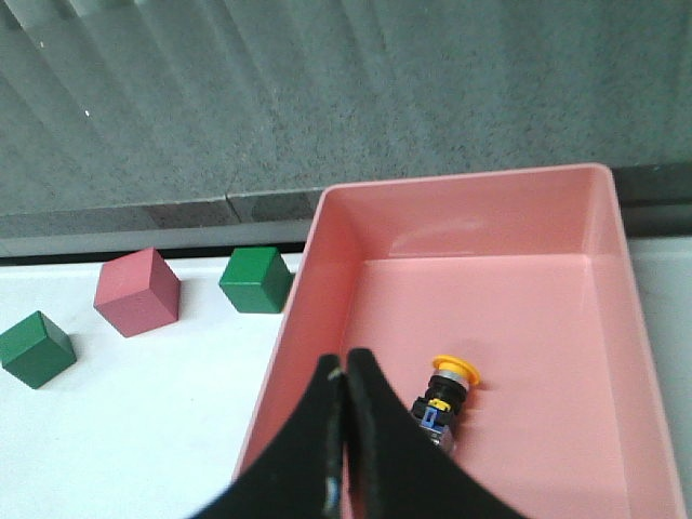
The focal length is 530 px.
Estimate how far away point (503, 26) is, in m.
0.626
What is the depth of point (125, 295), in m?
0.526
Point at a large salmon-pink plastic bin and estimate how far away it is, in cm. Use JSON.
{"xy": [501, 270], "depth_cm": 49.4}
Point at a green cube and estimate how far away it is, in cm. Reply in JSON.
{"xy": [37, 351], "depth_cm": 53.6}
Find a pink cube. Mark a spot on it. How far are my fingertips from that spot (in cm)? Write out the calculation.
Where the fingertips would meet: pixel (356, 393), depth ≈ 11.7 cm
Pink cube: pixel (137, 291), depth ≈ 52.5 cm
Ahead = object depth - fingertip depth = 52.5 - 11.7 = 40.8 cm
Right of the fingertips ≈ -20.4 cm
Down from the fingertips ≈ 1.2 cm
Distance = √(ahead² + right² + down²) = √(40.8² + (-20.4)² + 1.2²) = 45.6 cm
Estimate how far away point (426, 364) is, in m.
0.450
